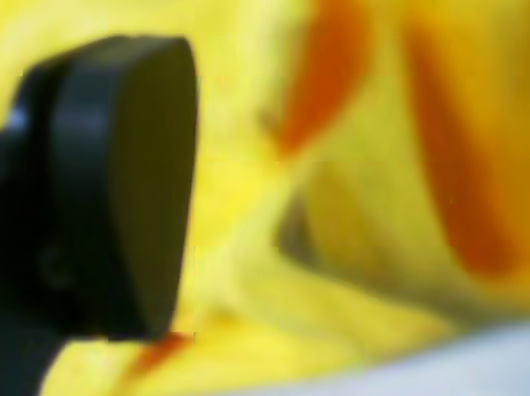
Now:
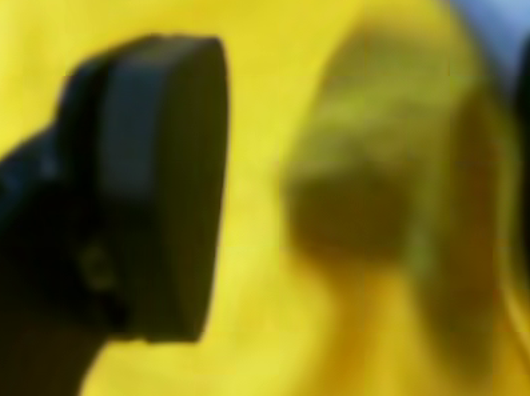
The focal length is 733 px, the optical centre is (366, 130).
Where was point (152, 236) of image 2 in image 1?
on the gripper
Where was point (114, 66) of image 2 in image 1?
on the gripper
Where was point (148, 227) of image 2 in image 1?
on the gripper
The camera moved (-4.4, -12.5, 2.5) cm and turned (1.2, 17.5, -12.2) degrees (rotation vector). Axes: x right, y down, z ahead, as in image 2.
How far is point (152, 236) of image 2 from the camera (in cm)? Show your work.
Same point in image 1: it moves with the camera, so can't triangulate
Estimated depth ≈ 8.6 cm
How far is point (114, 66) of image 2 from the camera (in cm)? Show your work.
Same point in image 1: it moves with the camera, so can't triangulate
Estimated depth ≈ 8.9 cm
